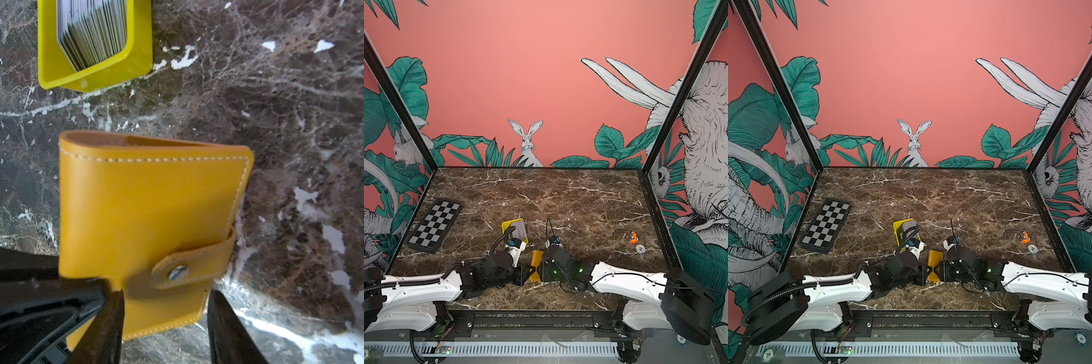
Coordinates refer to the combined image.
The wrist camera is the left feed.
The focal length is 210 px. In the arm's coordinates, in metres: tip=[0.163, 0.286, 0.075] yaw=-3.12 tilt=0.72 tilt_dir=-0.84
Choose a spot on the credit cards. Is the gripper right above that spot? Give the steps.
Credit cards: pixel (92, 22)
Spot straight below the gripper: (175, 290)
Offset right in the image ≈ -0.062 m
Offset up in the image ≈ 0.154 m
Image right, in the arm's axes = (cos(yaw), sin(yaw)) = (cos(-3.12), sin(-3.12)) = (-1.000, -0.022)
Image up, in the arm's axes = (-sin(yaw), cos(yaw)) = (0.022, -1.000)
Move = offset right × image right + offset up × image up = -0.062 × (-1.000, -0.022) + 0.154 × (0.022, -1.000) = (0.065, -0.153) m
Goal = tip + move = (0.163, 0.286) + (0.065, -0.153) = (0.228, 0.133) m
Distance to move = √(0.065² + (-0.153)²) = 0.166 m
Lined up (within 0.02 m)? 0.166 ≥ 0.02, so no
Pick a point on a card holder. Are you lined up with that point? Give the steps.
Card holder: pixel (147, 213)
Spot straight below the gripper: (175, 290)
Offset right in the image ≈ 0.002 m
Offset up in the image ≈ 0.038 m
Image right, in the arm's axes = (cos(yaw), sin(yaw)) = (cos(-3.12), sin(-3.12)) = (-1.000, -0.022)
Image up, in the arm's axes = (-sin(yaw), cos(yaw)) = (0.022, -1.000)
Move = offset right × image right + offset up × image up = 0.002 × (-1.000, -0.022) + 0.038 × (0.022, -1.000) = (-0.001, -0.038) m
Goal = tip + move = (0.163, 0.286) + (-0.001, -0.038) = (0.162, 0.248) m
Distance to move = √((-0.001)² + (-0.038)²) = 0.038 m
Lined up (within 0.02 m)? 0.038 ≥ 0.02, so no
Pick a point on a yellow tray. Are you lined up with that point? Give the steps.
Yellow tray: pixel (92, 78)
Spot straight below the gripper: (175, 290)
Offset right in the image ≈ -0.074 m
Offset up in the image ≈ 0.127 m
Image right, in the arm's axes = (cos(yaw), sin(yaw)) = (cos(-3.12), sin(-3.12)) = (-1.000, -0.022)
Image up, in the arm's axes = (-sin(yaw), cos(yaw)) = (0.022, -1.000)
Move = offset right × image right + offset up × image up = -0.074 × (-1.000, -0.022) + 0.127 × (0.022, -1.000) = (0.077, -0.125) m
Goal = tip + move = (0.163, 0.286) + (0.077, -0.125) = (0.240, 0.161) m
Distance to move = √(0.077² + (-0.125)²) = 0.147 m
Lined up (within 0.02 m)? 0.147 ≥ 0.02, so no
